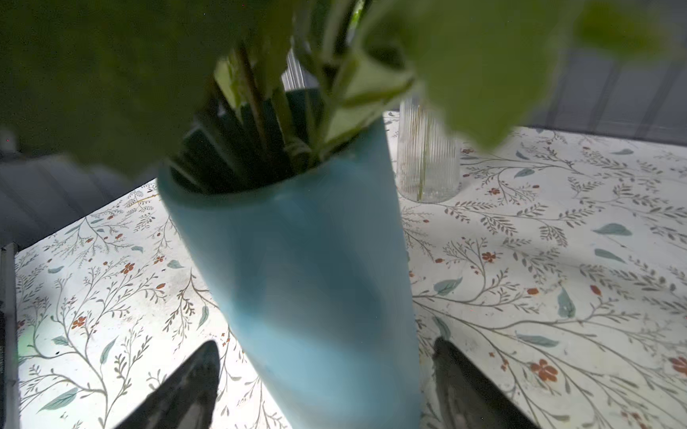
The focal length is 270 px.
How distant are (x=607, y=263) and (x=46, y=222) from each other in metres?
0.88

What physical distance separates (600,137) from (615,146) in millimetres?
28

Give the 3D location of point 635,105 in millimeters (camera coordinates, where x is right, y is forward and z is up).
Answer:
(431, 415, 153)

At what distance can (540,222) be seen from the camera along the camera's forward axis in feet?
1.06

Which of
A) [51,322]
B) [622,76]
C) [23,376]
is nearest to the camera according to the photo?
[23,376]

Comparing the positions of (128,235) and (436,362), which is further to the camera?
(128,235)

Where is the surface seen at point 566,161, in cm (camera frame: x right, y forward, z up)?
(31.3, 39.2, 7.1)

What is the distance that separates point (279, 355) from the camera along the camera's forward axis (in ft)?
0.33

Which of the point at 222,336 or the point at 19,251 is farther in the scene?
the point at 19,251

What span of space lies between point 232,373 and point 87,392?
0.482 ft

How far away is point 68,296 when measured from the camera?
0.34m

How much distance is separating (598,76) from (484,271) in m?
0.38

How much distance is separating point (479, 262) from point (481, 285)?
0.089 ft

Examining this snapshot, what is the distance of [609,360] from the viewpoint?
21.6 centimetres

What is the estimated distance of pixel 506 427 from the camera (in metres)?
0.07

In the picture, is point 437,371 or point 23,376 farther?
point 23,376

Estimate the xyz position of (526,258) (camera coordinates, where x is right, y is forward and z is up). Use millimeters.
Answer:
(188, 290, -41)

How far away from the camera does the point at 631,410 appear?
194 millimetres

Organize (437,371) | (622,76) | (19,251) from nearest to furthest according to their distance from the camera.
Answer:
1. (437,371)
2. (622,76)
3. (19,251)

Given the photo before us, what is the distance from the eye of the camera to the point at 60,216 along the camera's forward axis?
1.685ft

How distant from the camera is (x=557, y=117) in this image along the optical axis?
18.93 inches

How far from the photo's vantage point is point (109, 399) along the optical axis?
242 millimetres
